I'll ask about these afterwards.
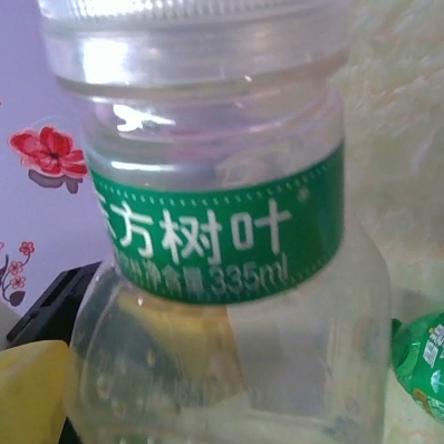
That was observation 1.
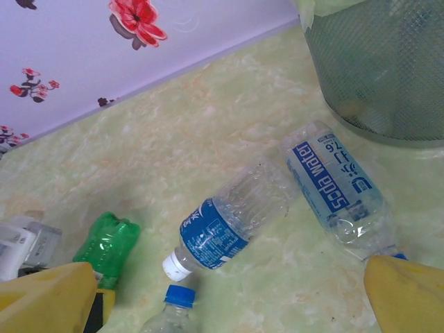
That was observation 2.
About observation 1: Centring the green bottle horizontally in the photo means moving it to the left.
